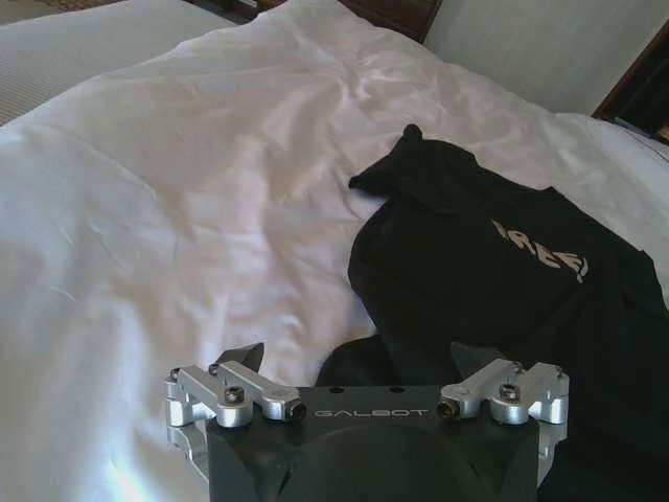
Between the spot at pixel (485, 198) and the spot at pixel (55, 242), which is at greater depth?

The spot at pixel (485, 198)

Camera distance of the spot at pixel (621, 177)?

104.5 centimeters

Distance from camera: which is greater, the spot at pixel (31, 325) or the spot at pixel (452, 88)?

The spot at pixel (452, 88)

